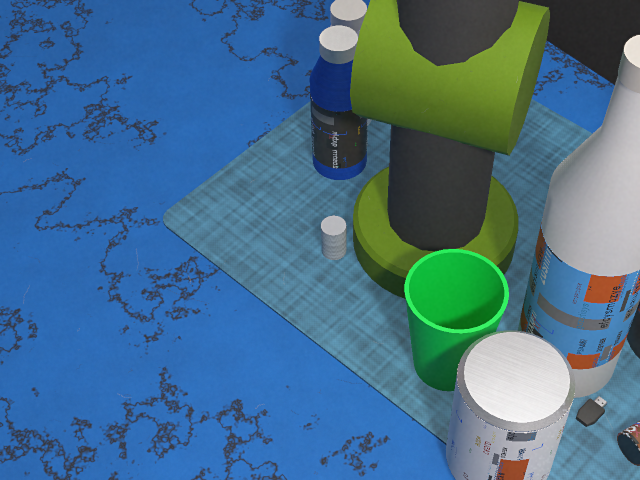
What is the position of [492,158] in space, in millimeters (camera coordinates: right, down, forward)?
(126, -60, 787)

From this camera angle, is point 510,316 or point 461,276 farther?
point 510,316

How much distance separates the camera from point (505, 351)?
2.254ft

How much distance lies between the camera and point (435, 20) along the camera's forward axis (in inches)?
25.99

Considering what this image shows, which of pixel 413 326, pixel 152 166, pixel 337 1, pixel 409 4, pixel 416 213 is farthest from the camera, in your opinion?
pixel 152 166

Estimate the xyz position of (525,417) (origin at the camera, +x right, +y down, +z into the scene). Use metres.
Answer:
(0.126, 0.109, 0.657)

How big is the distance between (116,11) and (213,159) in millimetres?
232

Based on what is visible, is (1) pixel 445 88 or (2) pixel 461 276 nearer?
(1) pixel 445 88

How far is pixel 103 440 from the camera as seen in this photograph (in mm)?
779

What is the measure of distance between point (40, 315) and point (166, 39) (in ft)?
1.093

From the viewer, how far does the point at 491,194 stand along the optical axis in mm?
868

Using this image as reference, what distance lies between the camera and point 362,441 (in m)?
0.774

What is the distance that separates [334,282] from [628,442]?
0.256 m

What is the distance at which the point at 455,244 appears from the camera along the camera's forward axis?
830 millimetres

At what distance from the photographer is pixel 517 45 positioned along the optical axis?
26.56 inches

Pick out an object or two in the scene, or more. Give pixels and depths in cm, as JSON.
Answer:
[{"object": "bottle", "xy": [334, 108], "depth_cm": 86.1}, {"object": "can", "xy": [508, 408], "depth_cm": 66.1}]

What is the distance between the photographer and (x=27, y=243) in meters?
0.895

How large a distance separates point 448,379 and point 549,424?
0.426 ft
